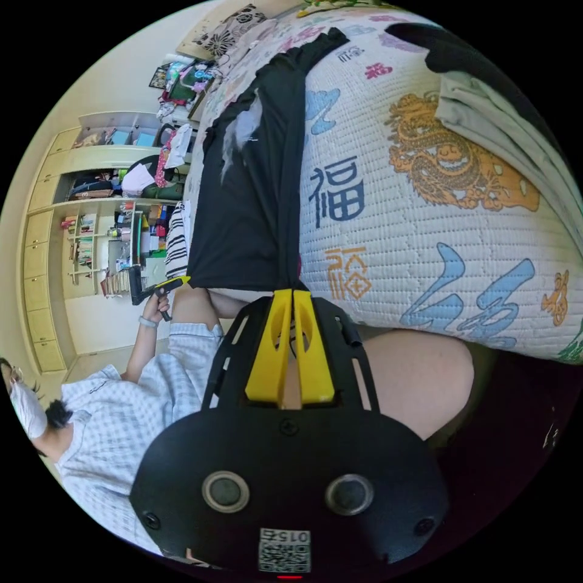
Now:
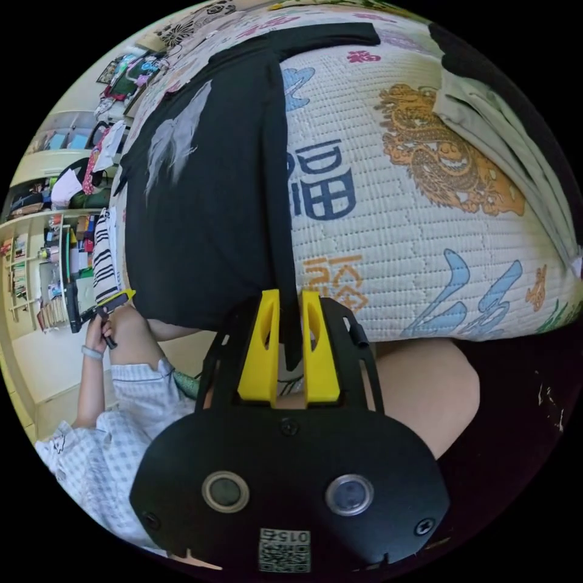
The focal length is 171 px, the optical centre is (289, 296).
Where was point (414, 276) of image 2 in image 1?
[408, 266]
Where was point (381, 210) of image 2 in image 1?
[383, 211]
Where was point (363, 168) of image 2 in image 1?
[372, 178]
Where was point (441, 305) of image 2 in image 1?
[435, 295]
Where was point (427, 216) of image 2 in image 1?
[421, 214]
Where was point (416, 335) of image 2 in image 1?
[415, 324]
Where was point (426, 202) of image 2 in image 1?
[421, 202]
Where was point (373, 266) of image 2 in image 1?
[374, 256]
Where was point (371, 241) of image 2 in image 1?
[373, 236]
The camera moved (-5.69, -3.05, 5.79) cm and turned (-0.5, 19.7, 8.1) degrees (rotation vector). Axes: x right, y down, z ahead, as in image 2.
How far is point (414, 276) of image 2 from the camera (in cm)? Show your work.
Same point in image 1: (408, 266)
Lens distortion: too large to triangulate
Depth ≈ 14.1 cm
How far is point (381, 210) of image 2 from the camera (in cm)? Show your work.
Same point in image 1: (383, 211)
Lens distortion: too large to triangulate
Depth ≈ 14.1 cm
